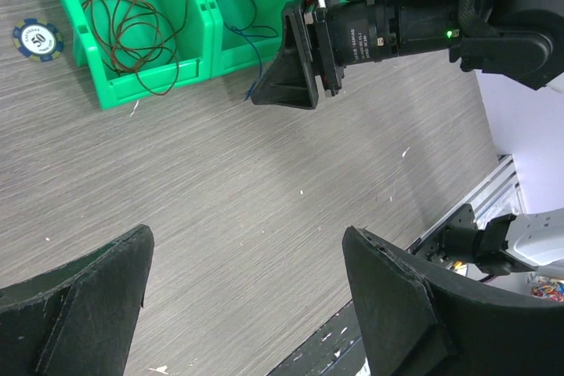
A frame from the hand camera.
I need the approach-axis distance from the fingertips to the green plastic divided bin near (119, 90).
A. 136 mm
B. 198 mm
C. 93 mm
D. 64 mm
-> B
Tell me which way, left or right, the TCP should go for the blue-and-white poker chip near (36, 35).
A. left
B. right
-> A
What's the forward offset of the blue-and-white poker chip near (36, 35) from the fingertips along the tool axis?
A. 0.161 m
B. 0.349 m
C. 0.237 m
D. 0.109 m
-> C
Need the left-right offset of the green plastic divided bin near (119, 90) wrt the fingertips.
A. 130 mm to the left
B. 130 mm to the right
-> A
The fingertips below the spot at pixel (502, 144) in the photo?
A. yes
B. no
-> A
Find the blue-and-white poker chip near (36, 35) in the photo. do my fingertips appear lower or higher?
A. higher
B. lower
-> B
